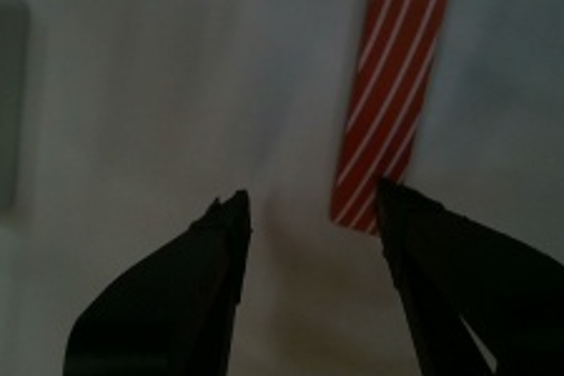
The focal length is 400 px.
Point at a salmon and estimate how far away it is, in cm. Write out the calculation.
Location: (387, 88)
Opposite edges: (353, 89), (421, 104)
Size in pixels = √((421 - 353)² + (104 - 89)²) = 70 px
Physical size ≈ 2.5 cm
Depth = focal length × physical size / size in pixels = 400 × 2.5 / 70 = 14.3 cm
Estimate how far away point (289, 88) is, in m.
0.15
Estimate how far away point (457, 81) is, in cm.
14.2
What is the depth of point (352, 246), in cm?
16.2
